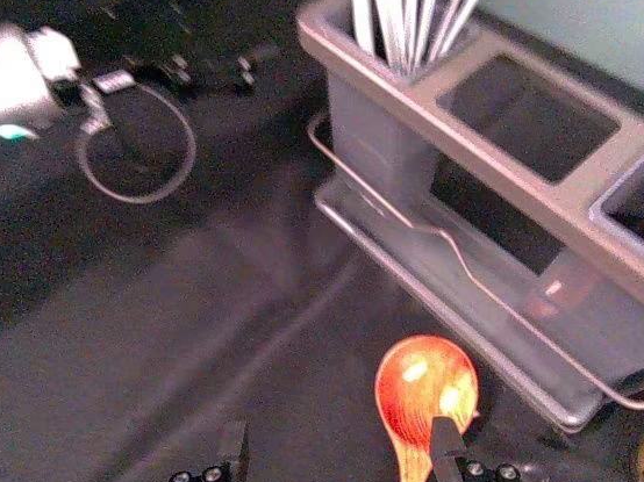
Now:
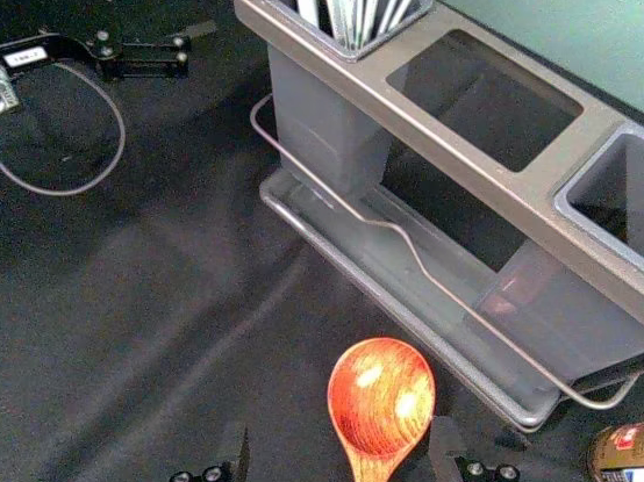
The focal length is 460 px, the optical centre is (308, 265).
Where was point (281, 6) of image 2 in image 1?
[341, 35]
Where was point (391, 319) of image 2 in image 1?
[436, 319]
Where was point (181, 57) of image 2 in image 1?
[249, 80]
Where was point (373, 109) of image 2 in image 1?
[423, 128]
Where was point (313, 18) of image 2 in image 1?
[369, 45]
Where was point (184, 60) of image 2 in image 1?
[251, 83]
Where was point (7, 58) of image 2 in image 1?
[103, 86]
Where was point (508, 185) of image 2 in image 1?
[545, 196]
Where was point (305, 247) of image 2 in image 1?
[356, 251]
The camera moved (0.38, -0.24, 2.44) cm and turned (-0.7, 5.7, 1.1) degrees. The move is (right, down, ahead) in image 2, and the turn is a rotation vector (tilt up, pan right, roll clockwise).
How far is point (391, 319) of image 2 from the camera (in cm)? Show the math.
In image 1: (436, 319)
Lens distortion: small
With the camera's turn undone = (436, 319) rotated by (0.7, -5.7, -1.1) degrees = (389, 310)
Disparity in y = 310 − 319 = -9 px, too small to triangulate
Depth by eye ≈ 30.0 cm
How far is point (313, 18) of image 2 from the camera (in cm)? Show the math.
In image 1: (369, 45)
Lens distortion: small
With the camera's turn undone = (369, 45) rotated by (0.7, -5.7, -1.1) degrees = (319, 39)
Disparity in y = 39 − 18 = 21 px
Pixels from centre = 39 − 265 = -226 px
Depth = (focal length × move down − pixels from centre × move ahead) ÷ disparity = (460 × (-0.24) − (-226) × 2.44) ÷ 21 = (-110.4 − (-551.44)) ÷ 21 = 441.04 ÷ 21 = 21.0 cm
